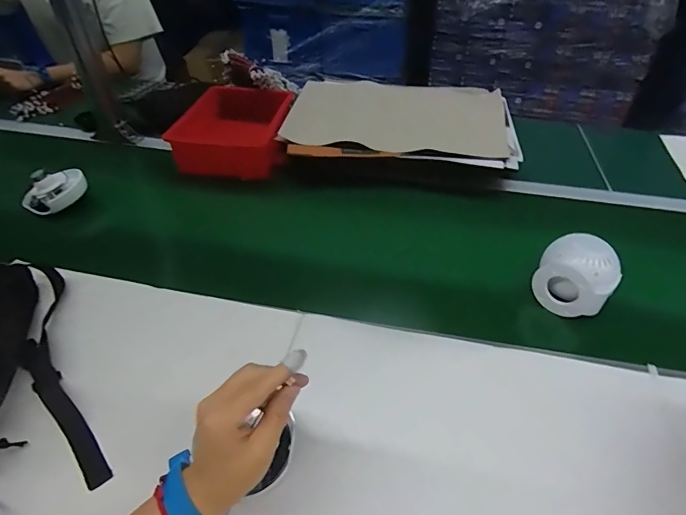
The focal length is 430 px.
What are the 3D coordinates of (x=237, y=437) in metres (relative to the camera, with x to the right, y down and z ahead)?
(-0.081, 0.140, 0.335)

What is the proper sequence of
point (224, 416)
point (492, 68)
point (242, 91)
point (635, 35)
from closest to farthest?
point (224, 416) → point (242, 91) → point (635, 35) → point (492, 68)

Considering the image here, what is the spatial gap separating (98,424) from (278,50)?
1.96 metres

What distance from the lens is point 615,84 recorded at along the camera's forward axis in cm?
189.2

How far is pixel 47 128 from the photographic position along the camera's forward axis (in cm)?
93.7

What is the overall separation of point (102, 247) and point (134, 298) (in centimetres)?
25.5

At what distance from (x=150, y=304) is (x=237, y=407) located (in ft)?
1.12

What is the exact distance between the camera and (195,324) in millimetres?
596

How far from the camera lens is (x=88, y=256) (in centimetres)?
80.3

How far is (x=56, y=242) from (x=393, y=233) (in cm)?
58.6

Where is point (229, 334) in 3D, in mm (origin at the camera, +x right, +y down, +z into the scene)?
(-154, 106, 591)

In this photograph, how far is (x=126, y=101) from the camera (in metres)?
1.11

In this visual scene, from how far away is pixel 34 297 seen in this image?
1.980ft

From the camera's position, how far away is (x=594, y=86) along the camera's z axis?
193.4cm

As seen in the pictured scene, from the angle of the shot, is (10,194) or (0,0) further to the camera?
(0,0)

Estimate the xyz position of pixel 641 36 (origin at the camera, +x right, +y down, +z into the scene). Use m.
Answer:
(1.241, -0.917, 1.734)

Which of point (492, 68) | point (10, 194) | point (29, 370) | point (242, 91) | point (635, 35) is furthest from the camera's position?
point (492, 68)

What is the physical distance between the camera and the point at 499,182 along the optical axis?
913mm

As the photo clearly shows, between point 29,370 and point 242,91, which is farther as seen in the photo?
point 242,91

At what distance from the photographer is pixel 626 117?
1943 millimetres

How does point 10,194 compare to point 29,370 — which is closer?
point 29,370

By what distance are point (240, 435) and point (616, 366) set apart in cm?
49.0

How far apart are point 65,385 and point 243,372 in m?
0.32
